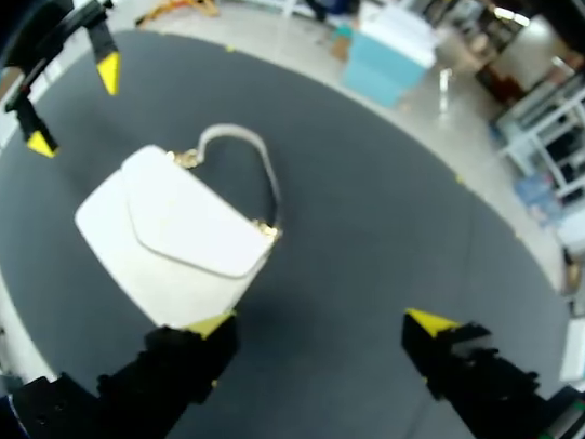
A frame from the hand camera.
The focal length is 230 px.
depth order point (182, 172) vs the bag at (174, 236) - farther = point (182, 172)
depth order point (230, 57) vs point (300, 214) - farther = point (230, 57)
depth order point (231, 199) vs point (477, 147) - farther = point (477, 147)
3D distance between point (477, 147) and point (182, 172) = 277.6 cm
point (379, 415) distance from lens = 20.3 cm
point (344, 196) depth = 30.9 cm
